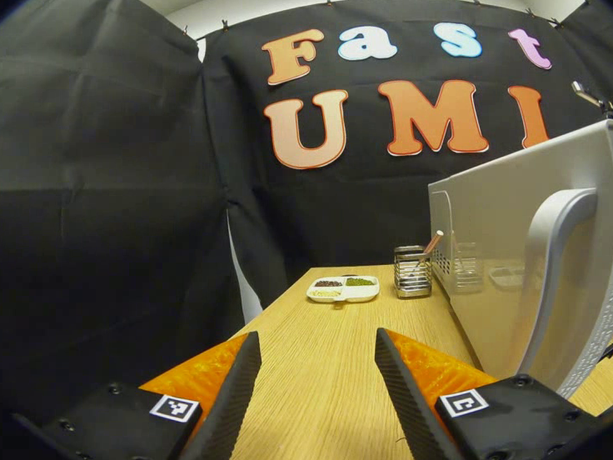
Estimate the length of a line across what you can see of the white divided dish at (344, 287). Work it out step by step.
Actual span ≈ 18.0 cm
Edges: (306, 290), (380, 287)
Span in the image = √((380 − 306)² + (290 − 287)²) = 74 px
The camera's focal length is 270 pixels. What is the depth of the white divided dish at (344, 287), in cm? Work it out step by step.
Distance = focal length × actual span ÷ span in the image = 270 × 18.0 ÷ 74 = 65.7 cm
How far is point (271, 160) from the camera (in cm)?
105.2
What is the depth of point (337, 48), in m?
0.929
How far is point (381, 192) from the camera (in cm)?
94.2
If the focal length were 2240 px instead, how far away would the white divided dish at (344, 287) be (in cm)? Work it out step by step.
Distance = focal length × actual span ÷ span in the image = 2240 × 18.0 ÷ 74 = 544.9 cm
